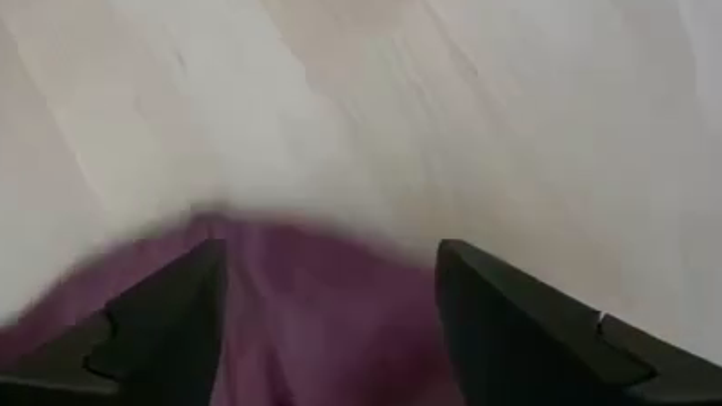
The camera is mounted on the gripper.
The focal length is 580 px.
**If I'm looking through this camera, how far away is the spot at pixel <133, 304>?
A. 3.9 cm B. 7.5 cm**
B. 7.5 cm

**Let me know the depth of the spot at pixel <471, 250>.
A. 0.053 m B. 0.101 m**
B. 0.101 m

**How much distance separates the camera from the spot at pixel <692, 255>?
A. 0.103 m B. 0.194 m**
B. 0.194 m

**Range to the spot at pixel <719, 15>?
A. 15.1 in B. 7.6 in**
B. 7.6 in

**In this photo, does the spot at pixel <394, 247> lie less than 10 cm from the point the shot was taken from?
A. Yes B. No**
B. No

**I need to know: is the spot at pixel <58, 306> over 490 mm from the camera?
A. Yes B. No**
B. No

